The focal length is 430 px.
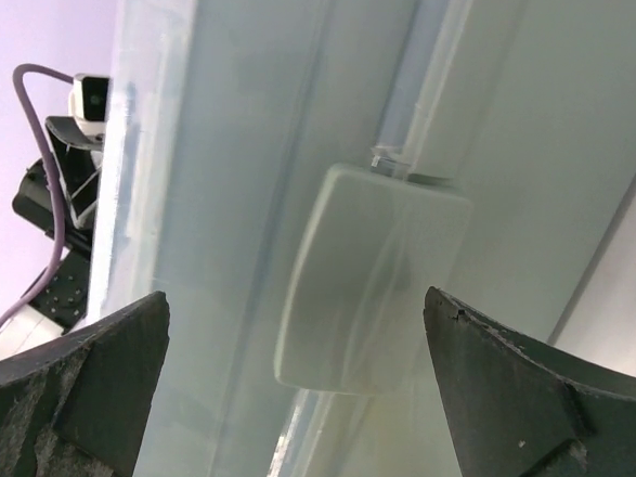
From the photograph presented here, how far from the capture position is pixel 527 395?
0.272 ft

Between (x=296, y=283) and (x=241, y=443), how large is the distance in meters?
0.103

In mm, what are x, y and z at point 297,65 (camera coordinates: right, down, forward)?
(-7, -60, 148)

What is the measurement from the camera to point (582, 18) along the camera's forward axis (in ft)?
0.497

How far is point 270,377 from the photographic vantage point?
0.192 meters

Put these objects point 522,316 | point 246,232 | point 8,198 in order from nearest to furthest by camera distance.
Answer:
point 246,232
point 522,316
point 8,198

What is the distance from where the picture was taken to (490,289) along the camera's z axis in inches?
7.36

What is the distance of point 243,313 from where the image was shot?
179 mm

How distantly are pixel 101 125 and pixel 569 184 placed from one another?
352 millimetres

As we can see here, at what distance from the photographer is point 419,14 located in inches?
5.44

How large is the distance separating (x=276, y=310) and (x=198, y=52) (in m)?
0.103

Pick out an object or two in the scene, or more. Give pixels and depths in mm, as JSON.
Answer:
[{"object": "side latch", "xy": [374, 281], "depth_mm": 158}]

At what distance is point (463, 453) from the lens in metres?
0.115

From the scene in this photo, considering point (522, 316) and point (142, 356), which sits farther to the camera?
point (522, 316)

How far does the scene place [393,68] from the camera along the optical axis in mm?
147

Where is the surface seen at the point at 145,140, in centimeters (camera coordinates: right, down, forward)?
(-6.5, -3.7, 15.8)

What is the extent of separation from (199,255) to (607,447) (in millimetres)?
140

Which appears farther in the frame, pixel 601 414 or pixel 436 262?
pixel 436 262
